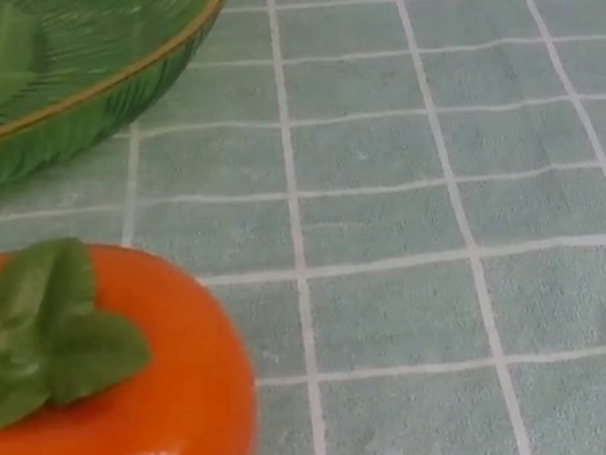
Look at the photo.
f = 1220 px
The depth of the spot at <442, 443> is 0.274 m.
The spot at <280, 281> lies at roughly 0.323 m from the camera.
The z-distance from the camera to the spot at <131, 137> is 0.381 m.
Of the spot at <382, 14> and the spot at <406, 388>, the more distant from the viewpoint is the spot at <382, 14>.
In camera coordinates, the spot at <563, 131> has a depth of 0.364 m.
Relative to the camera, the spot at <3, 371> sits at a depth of 0.219 m.
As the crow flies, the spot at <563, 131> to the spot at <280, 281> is 0.103 m.
